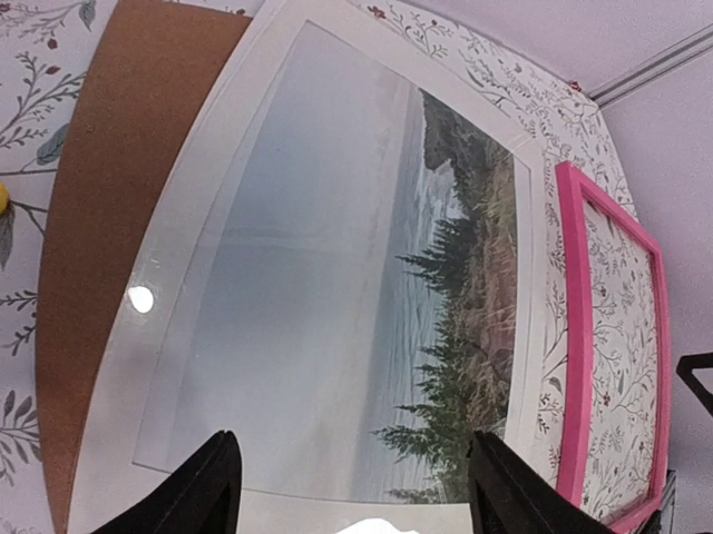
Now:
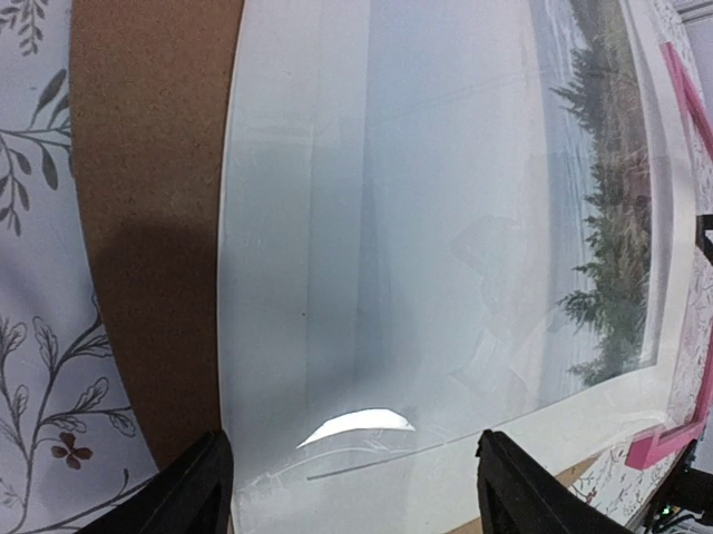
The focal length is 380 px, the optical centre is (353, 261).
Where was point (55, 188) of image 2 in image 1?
[27, 463]
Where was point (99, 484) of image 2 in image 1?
out of view
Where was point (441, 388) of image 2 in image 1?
out of view
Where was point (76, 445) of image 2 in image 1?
out of view
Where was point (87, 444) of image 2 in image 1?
out of view
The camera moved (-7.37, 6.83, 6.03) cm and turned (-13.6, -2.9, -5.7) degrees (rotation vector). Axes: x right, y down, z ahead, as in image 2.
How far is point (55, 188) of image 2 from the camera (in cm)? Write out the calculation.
Match in image 1: (27, 463)
Lens distortion: too large to triangulate
Depth: about 7.8 cm
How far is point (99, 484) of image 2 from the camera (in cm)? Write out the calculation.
Match in image 1: out of view, so can't triangulate
Depth: about 8.2 cm
